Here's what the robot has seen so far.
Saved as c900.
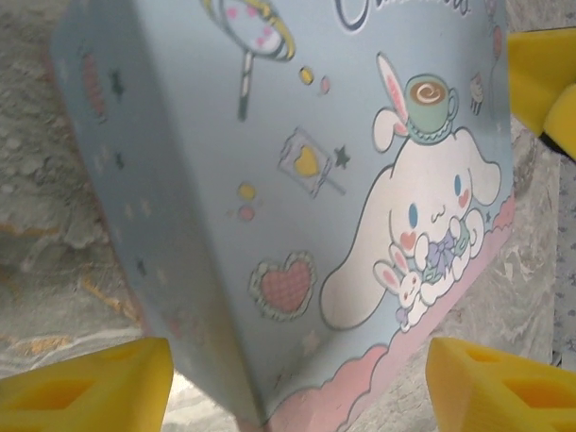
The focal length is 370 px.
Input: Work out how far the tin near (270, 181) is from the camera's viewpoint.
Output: Approximately 78 mm.
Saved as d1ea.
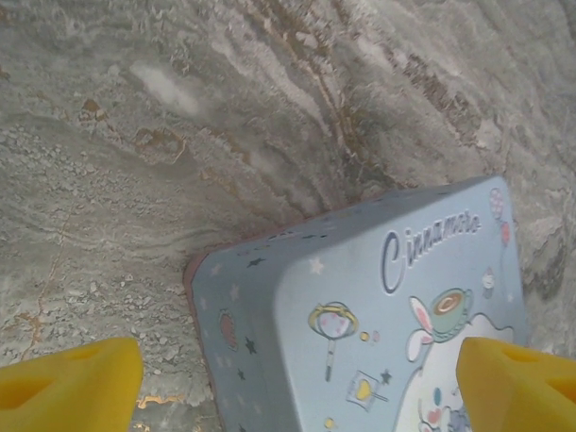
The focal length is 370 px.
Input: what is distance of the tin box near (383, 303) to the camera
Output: Approximately 139 mm.
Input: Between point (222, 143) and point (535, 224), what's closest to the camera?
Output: Point (222, 143).
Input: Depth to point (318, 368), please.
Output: Approximately 118 mm.
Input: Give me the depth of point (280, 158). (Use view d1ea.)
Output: Approximately 206 mm.
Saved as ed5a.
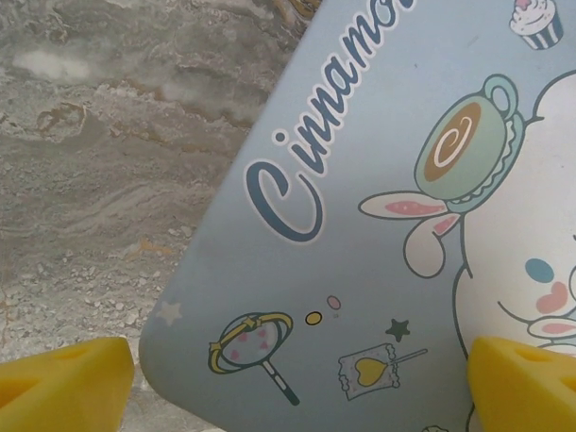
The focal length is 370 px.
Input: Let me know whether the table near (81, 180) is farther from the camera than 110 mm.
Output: Yes.
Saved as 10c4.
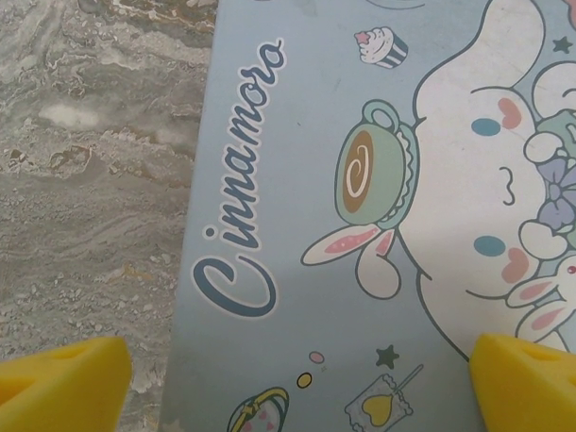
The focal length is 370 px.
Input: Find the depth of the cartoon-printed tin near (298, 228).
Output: Approximately 101 mm.
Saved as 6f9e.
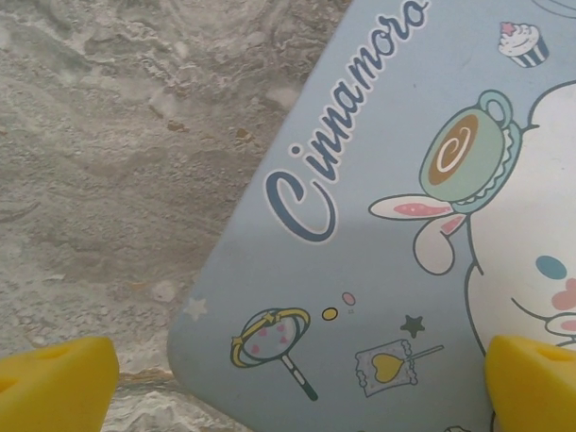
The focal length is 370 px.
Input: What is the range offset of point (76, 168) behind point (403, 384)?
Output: Approximately 90 mm.
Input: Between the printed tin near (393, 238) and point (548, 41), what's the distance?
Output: Approximately 80 mm.
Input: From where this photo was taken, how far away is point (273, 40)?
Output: Approximately 199 mm.
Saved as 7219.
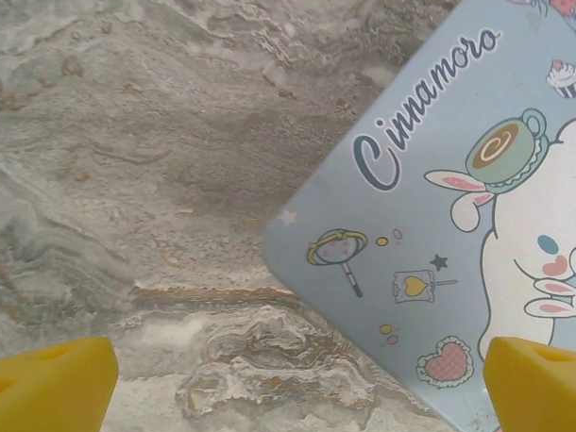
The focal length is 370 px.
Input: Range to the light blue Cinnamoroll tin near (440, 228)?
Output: Approximately 134 mm.
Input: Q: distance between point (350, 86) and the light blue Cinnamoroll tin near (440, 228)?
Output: Approximately 127 mm.
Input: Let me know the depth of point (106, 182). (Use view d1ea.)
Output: Approximately 152 mm.
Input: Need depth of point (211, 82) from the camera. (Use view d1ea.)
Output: Approximately 183 mm.
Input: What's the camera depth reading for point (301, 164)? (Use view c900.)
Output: Approximately 84 mm.
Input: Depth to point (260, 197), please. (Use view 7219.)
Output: Approximately 217 mm.
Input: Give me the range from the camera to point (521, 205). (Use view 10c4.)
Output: Approximately 99 mm.
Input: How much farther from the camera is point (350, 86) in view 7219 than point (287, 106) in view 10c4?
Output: 120 mm.
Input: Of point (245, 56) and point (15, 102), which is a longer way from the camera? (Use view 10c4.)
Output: Point (15, 102).
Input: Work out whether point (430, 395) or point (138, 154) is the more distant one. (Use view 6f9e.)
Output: Point (138, 154).
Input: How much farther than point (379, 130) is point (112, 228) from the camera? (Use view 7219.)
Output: Approximately 75 mm.
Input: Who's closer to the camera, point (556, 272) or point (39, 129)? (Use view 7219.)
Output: Point (556, 272).
